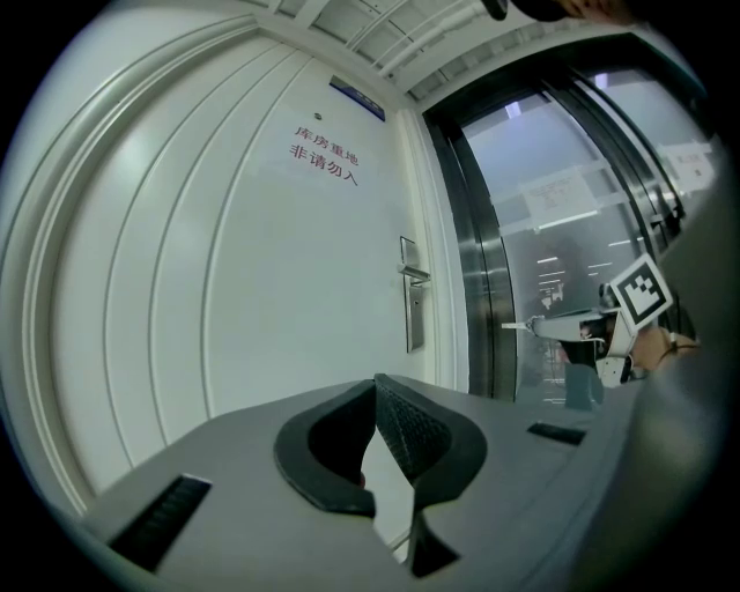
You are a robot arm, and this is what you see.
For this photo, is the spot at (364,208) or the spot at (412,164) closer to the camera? the spot at (364,208)
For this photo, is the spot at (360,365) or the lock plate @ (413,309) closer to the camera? the spot at (360,365)
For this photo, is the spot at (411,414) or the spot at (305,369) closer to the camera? the spot at (411,414)
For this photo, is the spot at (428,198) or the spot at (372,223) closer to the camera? the spot at (372,223)
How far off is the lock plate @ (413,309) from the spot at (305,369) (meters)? 0.324 m
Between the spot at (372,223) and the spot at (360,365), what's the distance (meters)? 0.350 m
